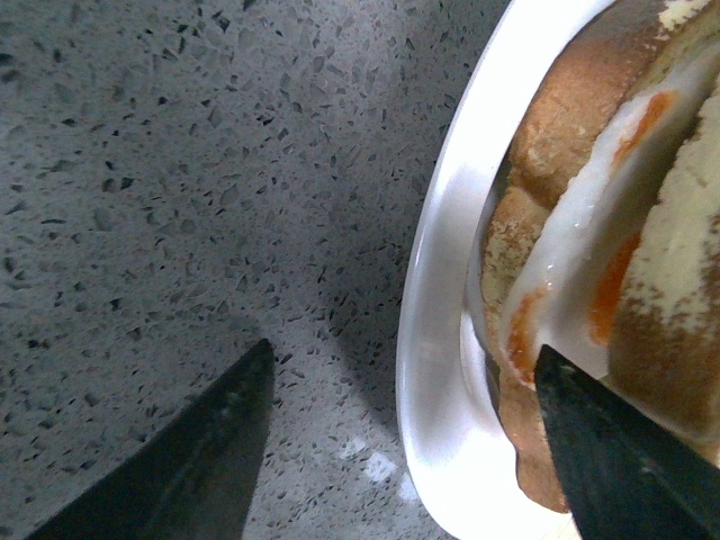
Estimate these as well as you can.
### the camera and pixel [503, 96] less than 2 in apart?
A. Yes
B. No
B

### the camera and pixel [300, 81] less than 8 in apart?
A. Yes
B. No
A

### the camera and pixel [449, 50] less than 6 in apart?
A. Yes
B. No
A

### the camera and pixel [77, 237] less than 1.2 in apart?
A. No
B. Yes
A

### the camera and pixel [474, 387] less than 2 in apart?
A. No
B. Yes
A

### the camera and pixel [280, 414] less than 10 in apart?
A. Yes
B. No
A

